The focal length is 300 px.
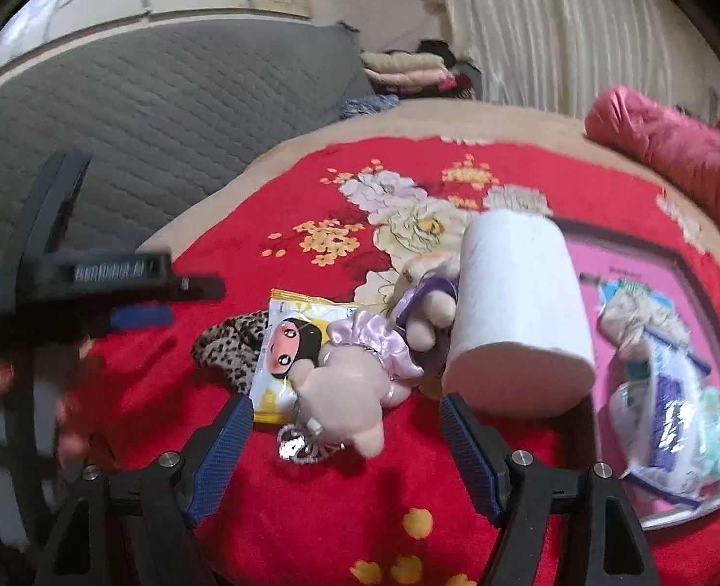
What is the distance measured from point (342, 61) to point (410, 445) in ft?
5.62

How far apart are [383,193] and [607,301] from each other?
34.7 cm

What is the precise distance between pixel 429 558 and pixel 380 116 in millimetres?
1309

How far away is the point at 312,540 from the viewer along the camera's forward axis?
0.12m

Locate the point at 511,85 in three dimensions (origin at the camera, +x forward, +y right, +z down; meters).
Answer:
(1.924, 1.336, -1.842)

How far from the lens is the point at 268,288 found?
0.975 ft

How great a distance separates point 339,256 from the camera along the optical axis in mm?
328

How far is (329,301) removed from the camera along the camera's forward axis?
0.25m

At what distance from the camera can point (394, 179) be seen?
48.8 centimetres

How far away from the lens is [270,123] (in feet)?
2.84

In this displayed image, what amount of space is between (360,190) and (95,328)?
41.5 cm

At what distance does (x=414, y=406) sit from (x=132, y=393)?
246mm

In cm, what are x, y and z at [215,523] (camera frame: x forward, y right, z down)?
(12.8, -8.9, 14.0)

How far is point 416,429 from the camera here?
169mm

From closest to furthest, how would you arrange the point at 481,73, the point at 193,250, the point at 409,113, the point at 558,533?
the point at 558,533
the point at 193,250
the point at 409,113
the point at 481,73

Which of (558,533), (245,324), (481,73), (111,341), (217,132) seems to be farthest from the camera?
(481,73)

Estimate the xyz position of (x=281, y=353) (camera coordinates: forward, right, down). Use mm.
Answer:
(197, -53, 41)

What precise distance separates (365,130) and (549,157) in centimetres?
56.2

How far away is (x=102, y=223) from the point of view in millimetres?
428

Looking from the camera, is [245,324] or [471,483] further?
[245,324]

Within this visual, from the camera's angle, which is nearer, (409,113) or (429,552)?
(429,552)

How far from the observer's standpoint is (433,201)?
1.361 ft

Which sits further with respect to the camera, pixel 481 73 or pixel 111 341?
pixel 481 73
